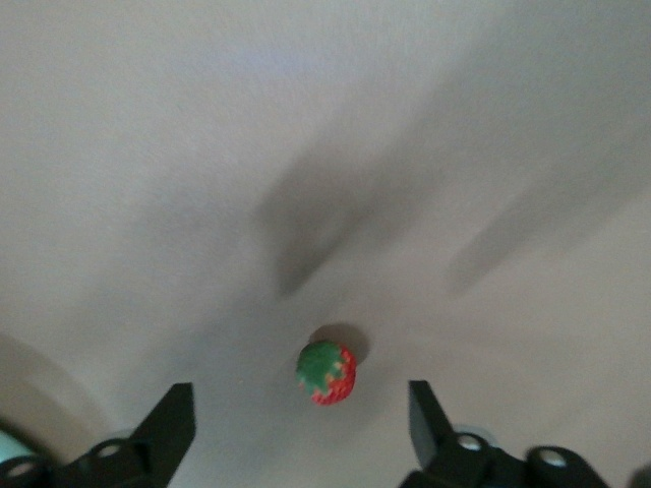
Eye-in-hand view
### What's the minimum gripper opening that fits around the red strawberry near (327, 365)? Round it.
About 3 cm.

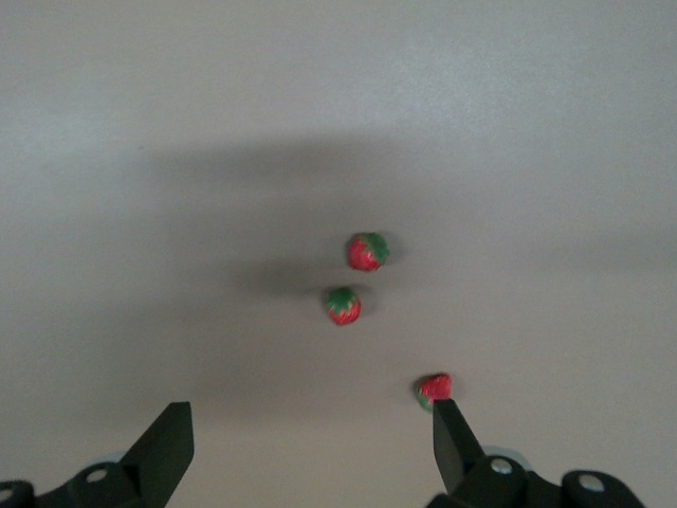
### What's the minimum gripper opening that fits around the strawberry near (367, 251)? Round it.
About 3 cm.

